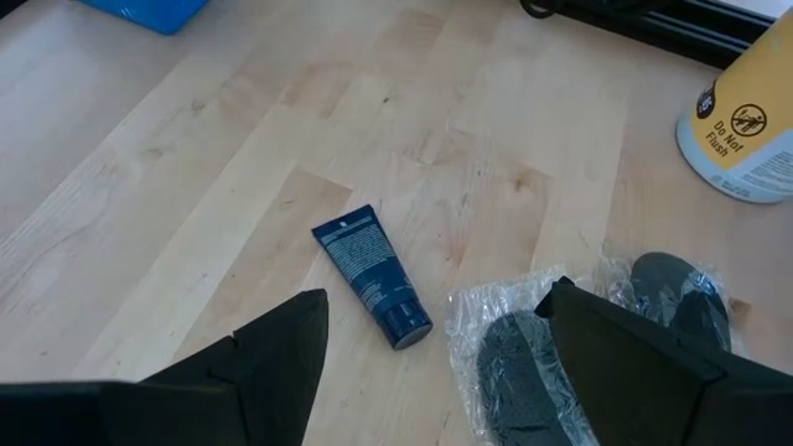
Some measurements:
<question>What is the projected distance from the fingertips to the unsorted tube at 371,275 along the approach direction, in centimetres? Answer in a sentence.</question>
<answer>In the gripper's forward direction, the gap from the tips to the unsorted tube at 371,275 measures 12.9 centimetres.</answer>
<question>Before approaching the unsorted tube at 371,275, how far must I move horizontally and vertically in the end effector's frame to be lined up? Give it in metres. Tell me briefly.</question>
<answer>You'd move 0.029 metres left and 0.059 metres down.</answer>
